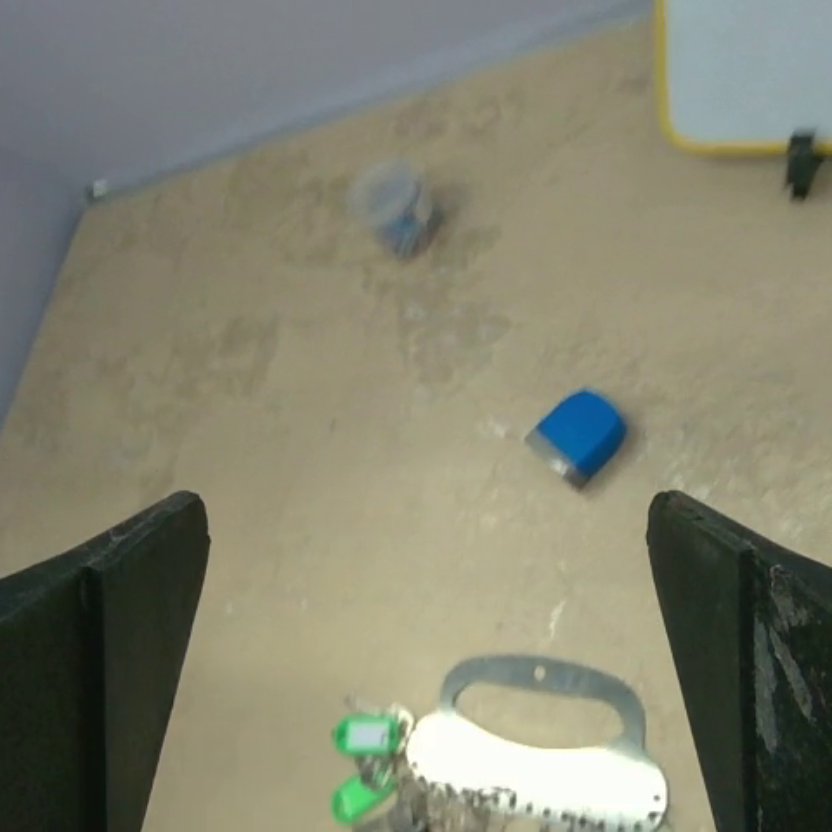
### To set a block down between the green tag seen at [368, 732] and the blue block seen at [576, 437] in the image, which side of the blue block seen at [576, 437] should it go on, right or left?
Left

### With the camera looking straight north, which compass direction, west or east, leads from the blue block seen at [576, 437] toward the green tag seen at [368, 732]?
West

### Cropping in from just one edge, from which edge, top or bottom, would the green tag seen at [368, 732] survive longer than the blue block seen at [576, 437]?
Top

